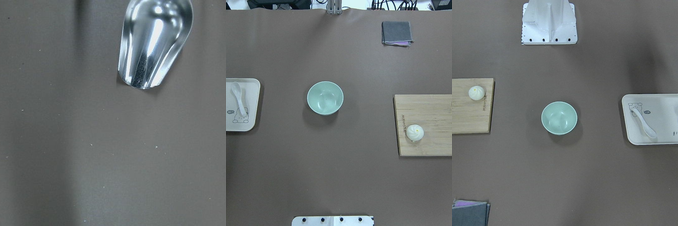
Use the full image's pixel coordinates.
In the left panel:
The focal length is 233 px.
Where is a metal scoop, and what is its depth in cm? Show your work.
Location: (155, 40)
Edges: (121, 38), (182, 47)
Span in the image = √((182 − 121)² + (47 − 38)²) = 62 px
Physical span ≈ 9.2 cm
Distance = focal length × physical span / span in the image = 233 × 9.2 / 62 = 34.6 cm
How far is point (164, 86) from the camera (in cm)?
37.2
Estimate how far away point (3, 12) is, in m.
0.357
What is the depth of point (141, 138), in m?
0.369
